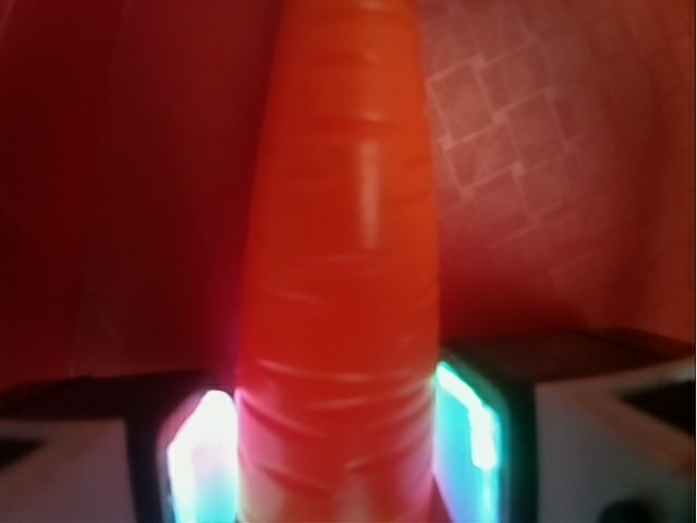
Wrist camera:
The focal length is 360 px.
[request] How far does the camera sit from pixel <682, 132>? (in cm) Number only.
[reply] 7.0
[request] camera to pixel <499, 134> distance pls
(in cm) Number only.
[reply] 7.3
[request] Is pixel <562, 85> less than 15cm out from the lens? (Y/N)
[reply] Y.
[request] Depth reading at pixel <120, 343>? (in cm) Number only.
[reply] 8.8
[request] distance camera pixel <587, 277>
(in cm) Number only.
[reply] 8.0
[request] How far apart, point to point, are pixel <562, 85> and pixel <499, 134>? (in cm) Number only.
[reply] 1.6
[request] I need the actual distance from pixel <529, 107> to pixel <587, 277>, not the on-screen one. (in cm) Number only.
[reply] 4.1
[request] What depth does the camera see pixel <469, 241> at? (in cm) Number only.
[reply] 7.9
